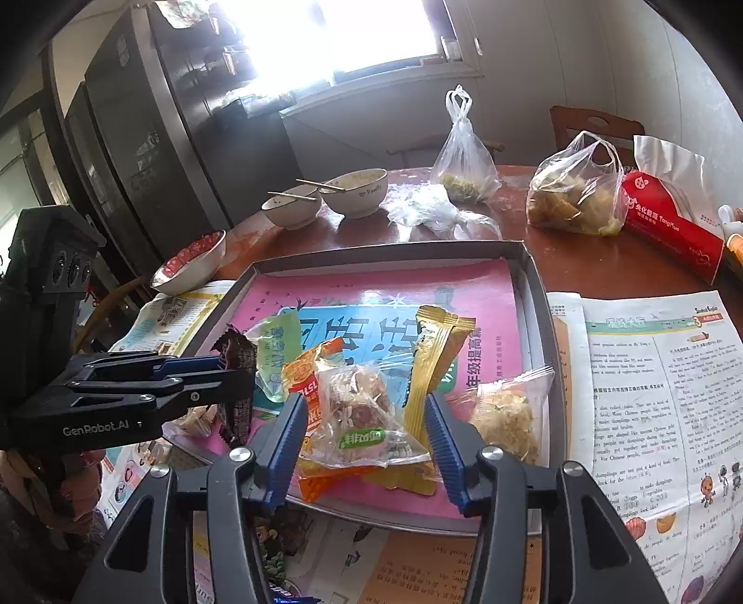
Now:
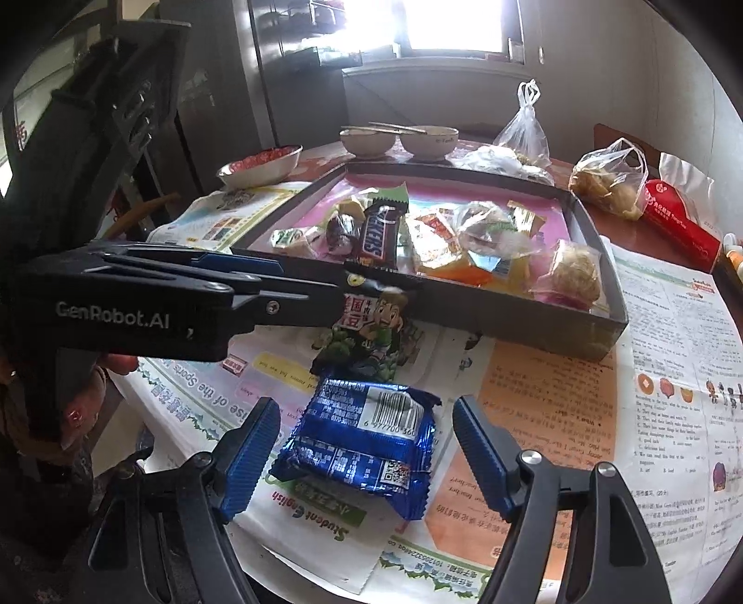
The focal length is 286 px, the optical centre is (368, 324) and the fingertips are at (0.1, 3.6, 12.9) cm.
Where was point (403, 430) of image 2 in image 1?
out of view
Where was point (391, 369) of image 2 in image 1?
[278, 566]
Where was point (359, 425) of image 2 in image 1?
out of view
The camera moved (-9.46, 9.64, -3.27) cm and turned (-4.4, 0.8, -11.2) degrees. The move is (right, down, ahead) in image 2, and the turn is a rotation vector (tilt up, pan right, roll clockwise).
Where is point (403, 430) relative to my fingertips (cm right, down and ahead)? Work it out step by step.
Match in image 1: out of view, so can't triangulate
Depth ≈ 11.8 cm
Right of the camera ≈ 1.5 cm
Down from the camera ≈ 4.6 cm
From the fingertips = (right, down, depth) - fingertips = (1.5, 4.6, 11.8) - (0.1, 3.6, 12.9) = (1.4, 1.0, -1.1) cm
Between the fingers? yes
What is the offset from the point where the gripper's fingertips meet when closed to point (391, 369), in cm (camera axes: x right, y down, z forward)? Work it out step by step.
Match in image 1: (278, 566)
Lens distortion: too large to triangulate
Depth ≈ 16.0 cm
Right of the camera = (x - centre x) * depth / focal length = (391 - 368) * 16.0 / 286 = 1.3 cm
Down from the camera = (y - centre y) * depth / focal length = (369 - 324) * 16.0 / 286 = 2.5 cm
From the fingertips = (right, down, depth) - fingertips = (1.3, 2.5, 16.0) - (0.1, 3.6, 12.9) = (1.2, -1.1, 3.1) cm
Between the fingers? no
